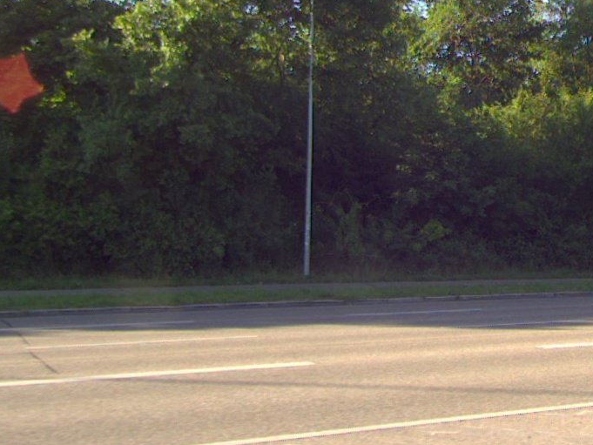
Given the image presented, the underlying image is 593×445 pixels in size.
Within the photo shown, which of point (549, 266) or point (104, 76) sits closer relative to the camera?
point (104, 76)

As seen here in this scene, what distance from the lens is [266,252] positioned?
2654 centimetres

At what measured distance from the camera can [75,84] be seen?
26430 mm

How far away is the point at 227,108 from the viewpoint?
78.1 feet

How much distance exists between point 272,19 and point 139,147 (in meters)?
5.30

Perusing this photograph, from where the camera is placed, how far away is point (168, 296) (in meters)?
19.4

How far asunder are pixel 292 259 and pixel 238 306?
10.1 metres

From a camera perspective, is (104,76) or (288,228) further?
(288,228)

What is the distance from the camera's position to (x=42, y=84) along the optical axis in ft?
81.6

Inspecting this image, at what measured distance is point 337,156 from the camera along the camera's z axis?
101ft

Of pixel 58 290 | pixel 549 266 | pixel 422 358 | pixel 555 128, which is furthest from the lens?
pixel 555 128

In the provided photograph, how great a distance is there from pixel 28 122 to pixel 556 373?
2010 cm

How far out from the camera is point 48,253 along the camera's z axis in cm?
2427

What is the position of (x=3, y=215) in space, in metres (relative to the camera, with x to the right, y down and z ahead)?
(-7.34, -0.18, 23.47)

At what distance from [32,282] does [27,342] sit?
1174 centimetres

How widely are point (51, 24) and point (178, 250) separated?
7.29 m

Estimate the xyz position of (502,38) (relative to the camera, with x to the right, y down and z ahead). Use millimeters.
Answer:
(10635, -9182, 43358)

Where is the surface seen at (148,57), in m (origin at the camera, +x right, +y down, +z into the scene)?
(-3.96, -4.37, 24.53)

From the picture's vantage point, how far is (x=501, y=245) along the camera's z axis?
29.0m

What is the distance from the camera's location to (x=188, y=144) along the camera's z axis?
84.2 feet

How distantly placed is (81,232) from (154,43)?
5402mm

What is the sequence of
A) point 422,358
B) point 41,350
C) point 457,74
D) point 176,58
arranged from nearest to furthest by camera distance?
point 422,358 → point 41,350 → point 176,58 → point 457,74

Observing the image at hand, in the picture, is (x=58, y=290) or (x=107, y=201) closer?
(x=58, y=290)
